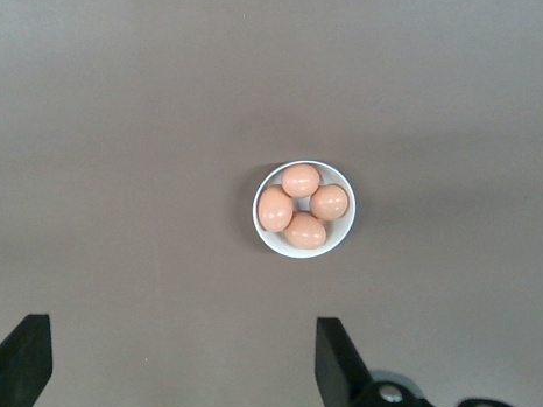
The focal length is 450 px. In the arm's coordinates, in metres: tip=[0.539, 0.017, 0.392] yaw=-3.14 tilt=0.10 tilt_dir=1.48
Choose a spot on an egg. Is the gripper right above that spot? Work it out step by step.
Egg: pixel (275, 204)
Where the gripper would land: (207, 143)
Error right in the picture ~ 0.077 m
Error up in the picture ~ -0.064 m
Picture right, in the arm's axes = (cos(yaw), sin(yaw)) = (cos(-3.14), sin(-3.14)) = (-1.000, -0.002)
Picture up, in the arm's axes = (-sin(yaw), cos(yaw)) = (0.002, -1.000)
Move = error right * picture right + error up * picture up = 0.077 * (-1.000, -0.002) + (-0.064) * (0.002, -1.000) = (-0.077, 0.064) m
Goal = tip + move = (0.539, 0.017) + (-0.077, 0.064) = (0.462, 0.081) m
Length of the move = sqrt((-0.077)**2 + 0.064**2) = 0.100 m
Lined up (within 0.02 m)? 0.100 >= 0.02, so no
